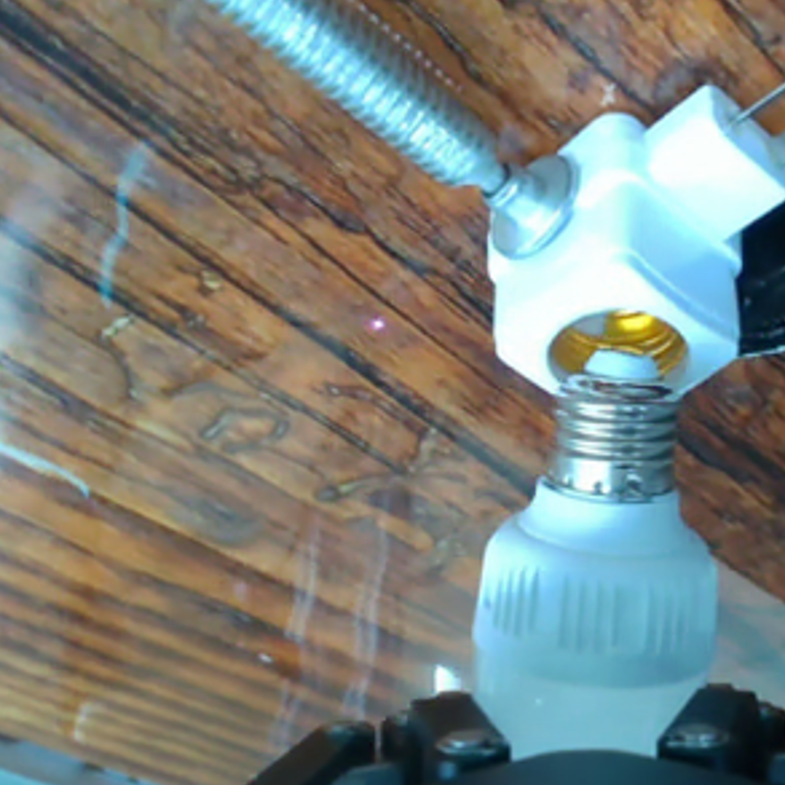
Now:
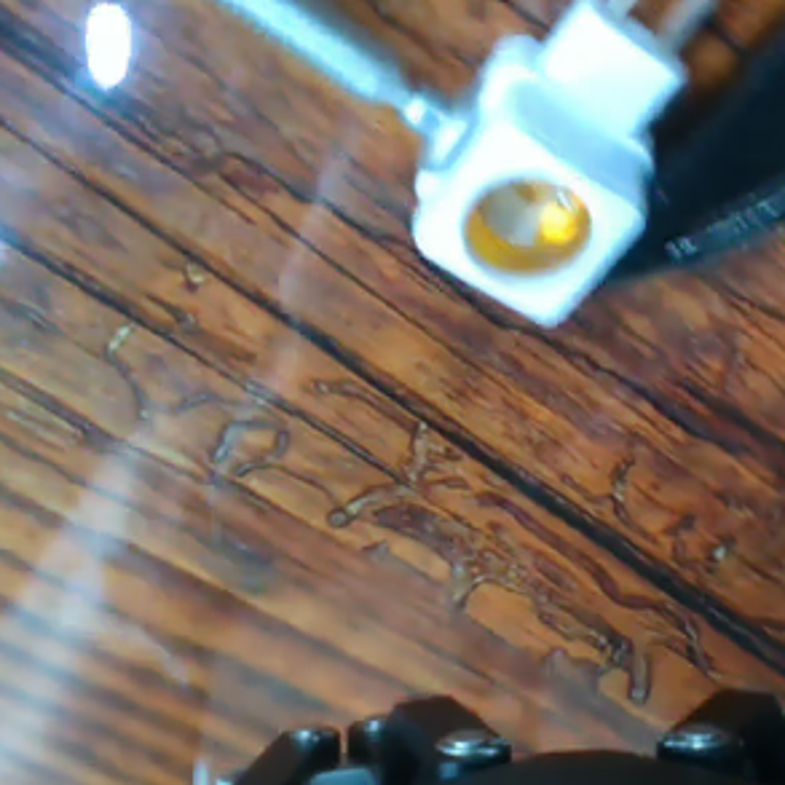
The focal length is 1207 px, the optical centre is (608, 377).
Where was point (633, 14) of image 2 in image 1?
[753, 118]
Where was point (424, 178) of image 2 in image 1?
[500, 260]
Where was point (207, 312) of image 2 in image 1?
[219, 314]
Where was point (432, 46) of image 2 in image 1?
[521, 109]
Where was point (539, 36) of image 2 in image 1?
[644, 120]
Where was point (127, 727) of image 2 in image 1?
[72, 637]
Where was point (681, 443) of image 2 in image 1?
[691, 468]
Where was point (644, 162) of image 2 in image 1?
[734, 265]
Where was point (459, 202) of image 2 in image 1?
[550, 321]
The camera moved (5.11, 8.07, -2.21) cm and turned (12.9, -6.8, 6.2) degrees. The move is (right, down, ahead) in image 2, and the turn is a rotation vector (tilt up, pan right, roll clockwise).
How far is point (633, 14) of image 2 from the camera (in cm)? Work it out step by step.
Same point in image 1: (753, 118)
Lens distortion: small
With the camera's turn undone = (753, 118) rotated by (-12.9, 6.8, -6.2) degrees = (882, 369)
Parallax in y = 369 - 14 = 355 px
Pixels from centre = 369 - 377 = -8 px
Depth = (focal length * move down - pixels from centre * move ahead) / parallax = (1207 * 8.07 - (-8) * (-2.21)) / 355 = (9740.49 - 17.68) / 355 = 9722.81 / 355 = 27.4 cm
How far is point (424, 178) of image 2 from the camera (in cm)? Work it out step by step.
Same point in image 1: (500, 260)
Lens distortion: small
With the camera's turn undone = (500, 260) rotated by (-12.9, 6.8, -6.2) degrees = (647, 537)
Parallax in y = 537 - 178 = 359 px
Pixels from centre = 537 - 377 = 160 px
Depth = (focal length * move down - pixels from centre * move ahead) / parallax = (1207 * 8.07 - 160 * (-2.21)) / 359 = (9740.49 - (-353.6)) / 359 = 10094.09 / 359 = 28.1 cm
